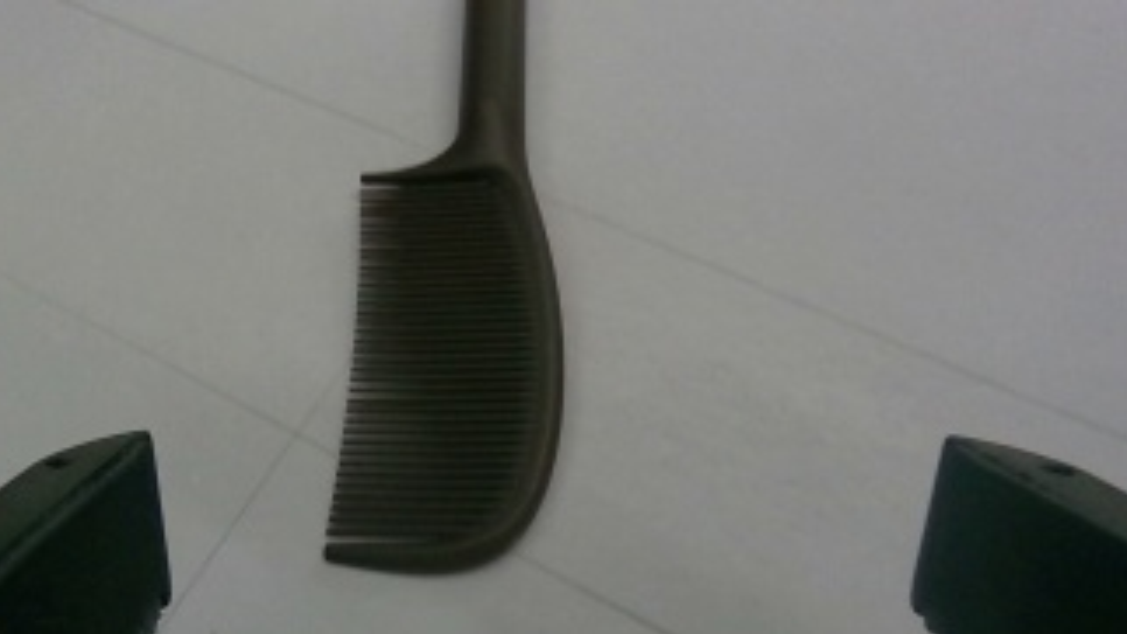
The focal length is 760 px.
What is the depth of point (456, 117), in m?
0.225
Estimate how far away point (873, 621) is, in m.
0.163
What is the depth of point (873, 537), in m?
0.170
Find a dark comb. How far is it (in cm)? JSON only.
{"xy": [453, 366], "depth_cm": 18.9}
